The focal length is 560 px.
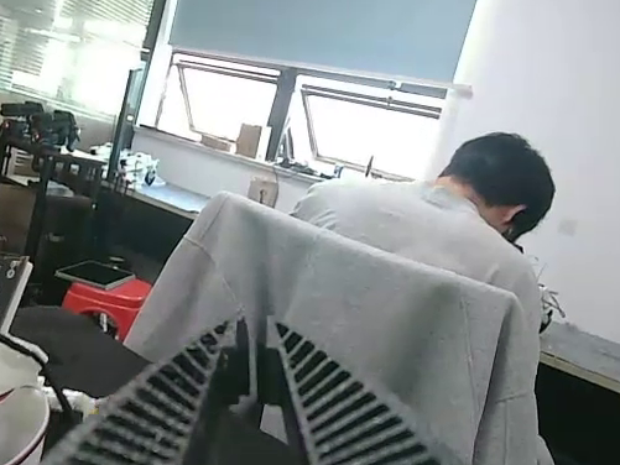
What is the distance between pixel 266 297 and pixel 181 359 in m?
0.701

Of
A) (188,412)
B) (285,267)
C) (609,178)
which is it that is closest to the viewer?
(188,412)

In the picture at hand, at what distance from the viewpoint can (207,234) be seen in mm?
836

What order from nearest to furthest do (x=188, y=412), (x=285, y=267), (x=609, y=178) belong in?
1. (x=188, y=412)
2. (x=285, y=267)
3. (x=609, y=178)

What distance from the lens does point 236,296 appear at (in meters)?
0.815

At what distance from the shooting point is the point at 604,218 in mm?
1977

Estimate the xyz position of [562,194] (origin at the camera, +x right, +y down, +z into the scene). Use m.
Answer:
(0.928, -0.139, 2.060)

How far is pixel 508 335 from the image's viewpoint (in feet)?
2.231

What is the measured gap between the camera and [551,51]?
215.5cm

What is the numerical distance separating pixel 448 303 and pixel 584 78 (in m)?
1.754

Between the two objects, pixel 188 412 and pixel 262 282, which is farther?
pixel 262 282

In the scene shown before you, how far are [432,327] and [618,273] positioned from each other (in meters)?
1.547

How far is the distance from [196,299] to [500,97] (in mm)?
1815

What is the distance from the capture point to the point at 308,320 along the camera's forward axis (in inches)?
29.75

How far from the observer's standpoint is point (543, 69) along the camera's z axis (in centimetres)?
216.2

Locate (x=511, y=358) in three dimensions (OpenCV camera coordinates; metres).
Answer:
(0.246, 0.153, 0.680)

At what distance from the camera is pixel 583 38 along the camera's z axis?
2095 millimetres

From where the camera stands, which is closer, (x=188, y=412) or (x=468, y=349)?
(x=188, y=412)

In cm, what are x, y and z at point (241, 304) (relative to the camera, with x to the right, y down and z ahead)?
(-9.9, 10.6, 81.0)

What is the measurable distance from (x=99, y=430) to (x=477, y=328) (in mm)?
635

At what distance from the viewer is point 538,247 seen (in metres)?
2.082

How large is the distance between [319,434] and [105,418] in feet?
0.118

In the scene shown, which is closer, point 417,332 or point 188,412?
point 188,412
